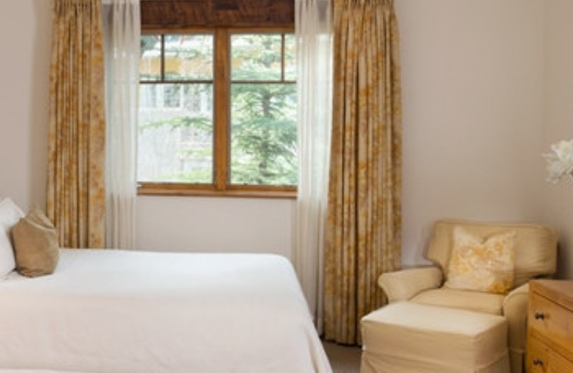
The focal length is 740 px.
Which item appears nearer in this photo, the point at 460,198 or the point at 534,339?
the point at 534,339

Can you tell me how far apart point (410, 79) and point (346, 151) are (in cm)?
64

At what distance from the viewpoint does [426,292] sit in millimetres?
4388

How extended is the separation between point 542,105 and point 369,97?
3.63ft

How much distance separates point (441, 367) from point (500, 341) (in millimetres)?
362

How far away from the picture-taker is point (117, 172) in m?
4.83

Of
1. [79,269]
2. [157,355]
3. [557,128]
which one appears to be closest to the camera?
[157,355]

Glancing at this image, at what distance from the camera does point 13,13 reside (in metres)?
4.84

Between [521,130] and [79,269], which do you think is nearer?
[79,269]

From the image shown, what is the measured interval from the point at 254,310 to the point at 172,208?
2.03m

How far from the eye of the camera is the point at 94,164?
471 centimetres

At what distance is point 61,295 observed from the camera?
10.2ft

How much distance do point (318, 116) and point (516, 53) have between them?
4.22 feet

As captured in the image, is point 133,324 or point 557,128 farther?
point 557,128

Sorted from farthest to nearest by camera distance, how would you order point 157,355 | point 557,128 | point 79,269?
point 557,128, point 79,269, point 157,355

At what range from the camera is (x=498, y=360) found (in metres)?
3.67

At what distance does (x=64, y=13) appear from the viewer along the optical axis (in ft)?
15.5

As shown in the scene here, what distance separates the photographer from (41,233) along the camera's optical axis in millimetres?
3531

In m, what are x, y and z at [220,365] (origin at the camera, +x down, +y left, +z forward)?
(0.74, 0.28, 2.99)

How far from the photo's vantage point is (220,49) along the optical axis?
4927 mm

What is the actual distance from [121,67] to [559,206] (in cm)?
283

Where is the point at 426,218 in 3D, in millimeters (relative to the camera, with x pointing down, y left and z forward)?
(217, -890, 4946)

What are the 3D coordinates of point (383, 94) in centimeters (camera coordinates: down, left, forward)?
(-57, -59, 475)
